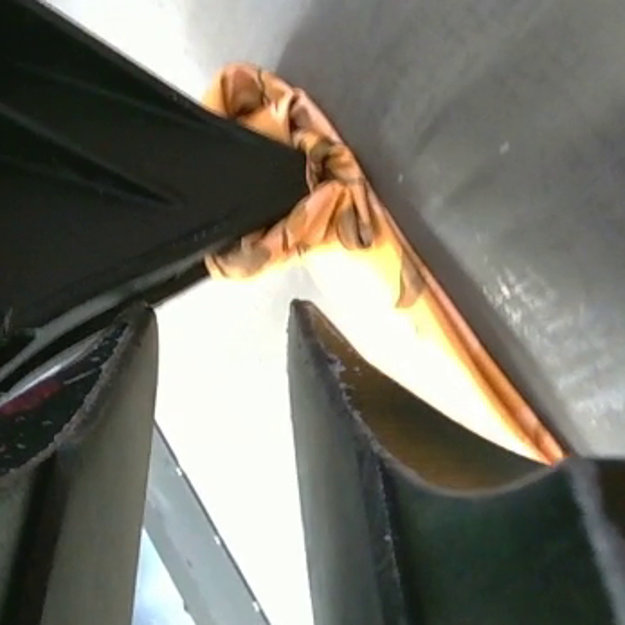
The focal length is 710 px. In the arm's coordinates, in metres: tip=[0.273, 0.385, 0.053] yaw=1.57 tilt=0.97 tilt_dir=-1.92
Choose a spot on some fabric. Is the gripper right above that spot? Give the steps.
Fabric: at (343, 217)
Spot straight below the gripper: (350, 254)
Offset right in the picture ~ 0.003 m
Offset up in the picture ~ 0.015 m
Picture right, in the arm's axes = (cos(yaw), sin(yaw)) = (cos(1.57), sin(1.57)) = (0.001, 1.000)
Picture up, in the arm's axes = (-sin(yaw), cos(yaw)) = (-1.000, 0.001)
Move = offset right * picture right + offset up * picture up = 0.003 * (0.001, 1.000) + 0.015 * (-1.000, 0.001) = (-0.015, 0.003) m
Target = tip + move = (0.273, 0.385) + (-0.015, 0.003) = (0.258, 0.388) m
Distance to move = sqrt((-0.015)**2 + 0.003**2) = 0.015 m
Lined up (within 0.02 m)? 0.015 < 0.02, so yes
